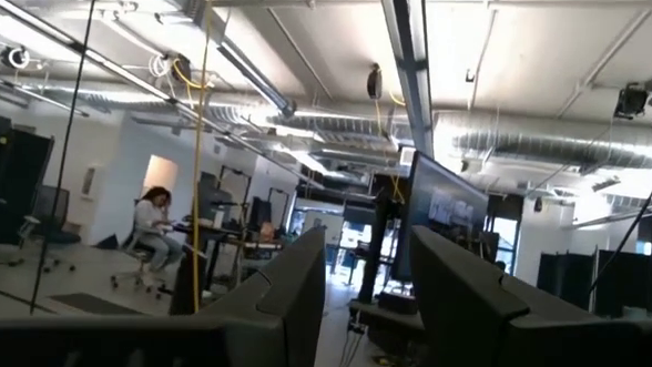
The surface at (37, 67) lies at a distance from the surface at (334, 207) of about 4.28 m.
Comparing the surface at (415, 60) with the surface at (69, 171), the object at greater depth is the surface at (69, 171).
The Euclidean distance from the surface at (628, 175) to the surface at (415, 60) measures 3.04 m.
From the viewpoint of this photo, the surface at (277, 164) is 5.31 m away.
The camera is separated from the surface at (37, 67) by 4.67 m.
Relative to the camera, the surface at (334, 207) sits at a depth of 5.15 m.
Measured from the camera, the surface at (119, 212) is 5.01 m away.
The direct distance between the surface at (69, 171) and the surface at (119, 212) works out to 0.88 m.
